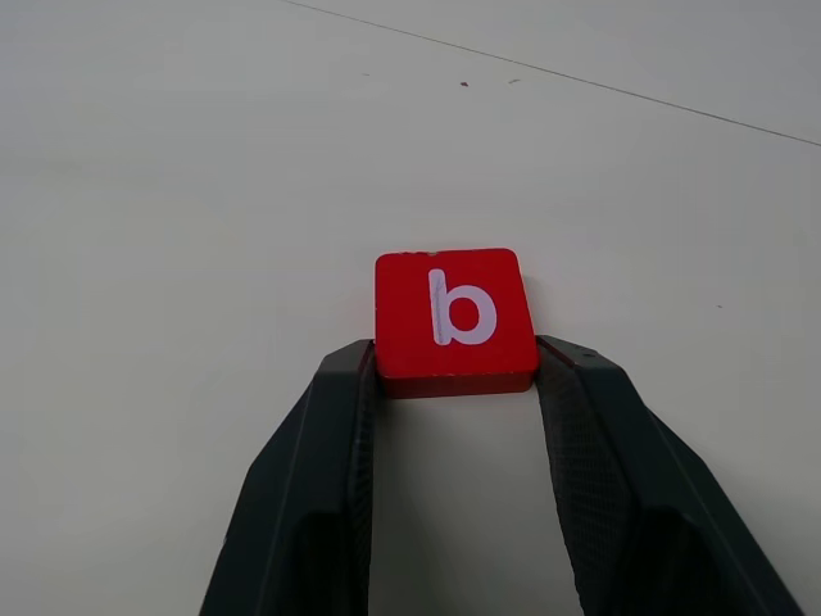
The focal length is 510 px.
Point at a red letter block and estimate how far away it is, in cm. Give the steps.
Location: (454, 327)
Edge pixels: (376, 326), (530, 319)
Apparent span = sqrt((530 - 376)**2 + (326 - 319)**2) = 154 px
Real span ~ 3.0 cm
Distance = focal length * real span / apparent span = 510 * 3.0 / 154 = 9.9 cm
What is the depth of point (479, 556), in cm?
8.9
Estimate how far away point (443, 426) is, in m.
0.106
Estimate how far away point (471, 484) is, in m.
0.098
